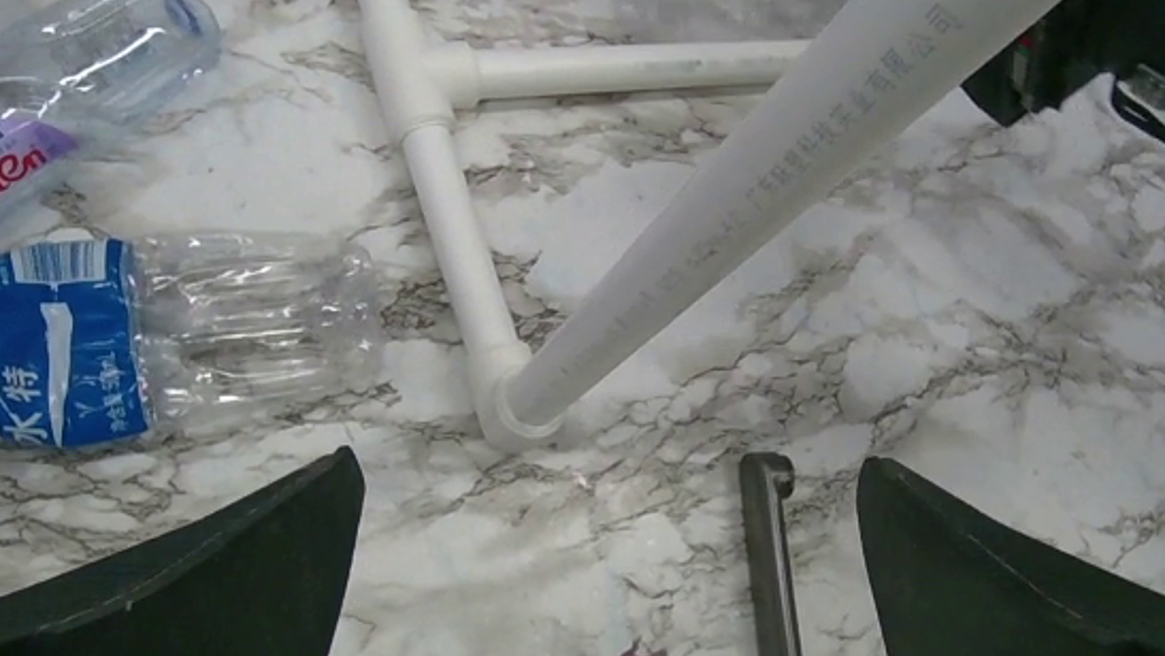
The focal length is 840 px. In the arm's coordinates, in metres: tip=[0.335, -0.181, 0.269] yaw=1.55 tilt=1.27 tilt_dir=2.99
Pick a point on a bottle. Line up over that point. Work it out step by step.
Bottle: at (64, 84)
Going straight down, the gripper lands at: (416, 607)
Gap right in the image ≈ -0.166 m
Gap up in the image ≈ 0.196 m
Image right, in the arm's axes = (cos(yaw), sin(yaw)) = (cos(1.55), sin(1.55)) = (0.021, 1.000)
Image up, in the arm's axes = (-sin(yaw), cos(yaw)) = (-1.000, 0.021)
Move = gap right × image right + gap up × image up = -0.166 × (0.021, 1.000) + 0.196 × (-1.000, 0.021) = (-0.199, -0.162) m
Target = tip + move = (0.335, -0.181) + (-0.199, -0.162) = (0.136, -0.343) m
Length of the move = √((-0.199)² + (-0.162)²) = 0.257 m
Already lined up (within 0.02 m)? 0.257 ≥ 0.02, so no
